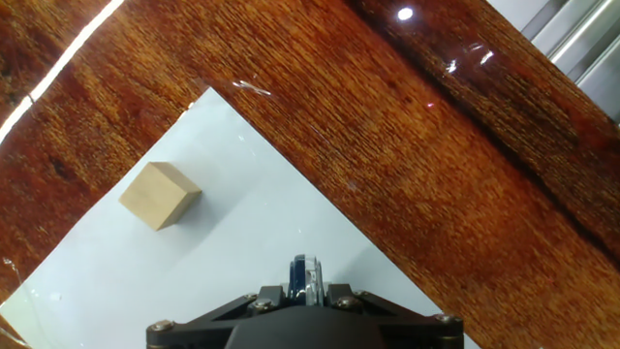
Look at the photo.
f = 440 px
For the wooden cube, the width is 37 millimetres.
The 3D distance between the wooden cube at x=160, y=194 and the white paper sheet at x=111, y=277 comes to 80 millimetres.
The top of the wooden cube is 31 millimetres above the work surface.
